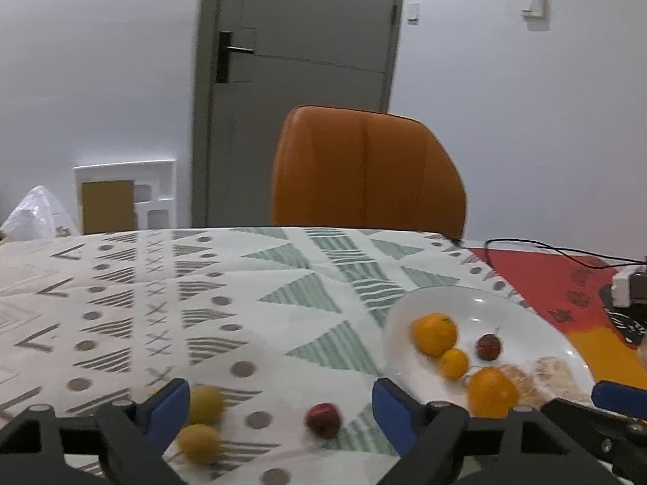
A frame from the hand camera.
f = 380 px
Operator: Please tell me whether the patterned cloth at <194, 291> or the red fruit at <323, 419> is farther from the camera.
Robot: The patterned cloth.
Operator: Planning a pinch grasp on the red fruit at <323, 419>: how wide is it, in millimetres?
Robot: 25 mm.
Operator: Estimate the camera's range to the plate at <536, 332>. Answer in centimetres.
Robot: 31.8 cm.
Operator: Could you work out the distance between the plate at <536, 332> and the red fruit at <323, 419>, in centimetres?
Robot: 24.5 cm.
